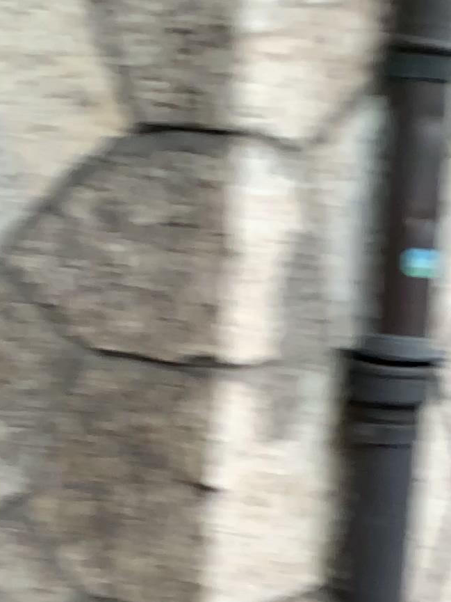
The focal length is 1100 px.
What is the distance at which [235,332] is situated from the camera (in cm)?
149

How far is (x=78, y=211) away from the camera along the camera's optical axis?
1641 millimetres

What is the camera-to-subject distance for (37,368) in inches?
67.5

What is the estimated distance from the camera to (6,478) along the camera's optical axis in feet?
5.84

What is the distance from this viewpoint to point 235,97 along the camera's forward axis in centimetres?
146

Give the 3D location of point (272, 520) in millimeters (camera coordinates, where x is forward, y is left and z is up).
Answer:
(1557, -67, -313)

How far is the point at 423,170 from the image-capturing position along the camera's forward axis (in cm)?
164

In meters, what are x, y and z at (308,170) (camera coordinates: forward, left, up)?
(1.49, -0.11, 0.17)

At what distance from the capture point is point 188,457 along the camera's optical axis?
5.08 feet

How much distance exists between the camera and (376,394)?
5.68 ft

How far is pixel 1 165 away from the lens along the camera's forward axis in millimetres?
1737
